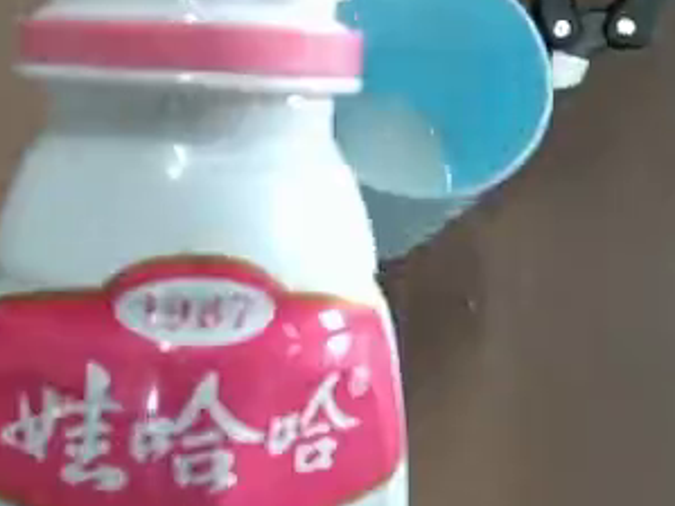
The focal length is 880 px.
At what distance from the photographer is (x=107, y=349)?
85 mm

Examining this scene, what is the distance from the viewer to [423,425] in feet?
0.966

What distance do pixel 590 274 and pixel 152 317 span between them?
261 mm

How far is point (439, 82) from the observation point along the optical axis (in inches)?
11.51

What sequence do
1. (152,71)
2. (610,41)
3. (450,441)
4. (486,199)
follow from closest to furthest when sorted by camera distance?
(152,71) < (610,41) < (450,441) < (486,199)

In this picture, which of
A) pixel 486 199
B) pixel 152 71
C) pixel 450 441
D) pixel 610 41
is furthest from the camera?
pixel 486 199

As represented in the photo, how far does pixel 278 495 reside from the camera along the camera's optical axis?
89mm

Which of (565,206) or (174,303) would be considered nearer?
(174,303)

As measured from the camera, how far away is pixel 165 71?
84 mm

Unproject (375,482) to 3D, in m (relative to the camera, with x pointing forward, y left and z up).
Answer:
(0.098, -0.004, -0.025)

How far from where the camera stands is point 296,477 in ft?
0.297

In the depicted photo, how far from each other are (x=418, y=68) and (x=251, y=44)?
0.213 m

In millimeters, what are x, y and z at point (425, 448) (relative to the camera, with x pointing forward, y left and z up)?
(292, -28, -64)

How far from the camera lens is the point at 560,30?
26.6 centimetres

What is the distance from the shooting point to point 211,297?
87mm

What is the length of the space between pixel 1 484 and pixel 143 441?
0.016m

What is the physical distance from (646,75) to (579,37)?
0.101 meters

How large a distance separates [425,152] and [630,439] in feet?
0.393

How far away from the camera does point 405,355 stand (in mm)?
302

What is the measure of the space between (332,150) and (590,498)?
0.767 ft

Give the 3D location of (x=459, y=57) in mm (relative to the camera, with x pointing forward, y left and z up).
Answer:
(278, -38, 61)

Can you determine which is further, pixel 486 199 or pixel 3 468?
pixel 486 199

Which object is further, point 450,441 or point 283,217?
point 450,441
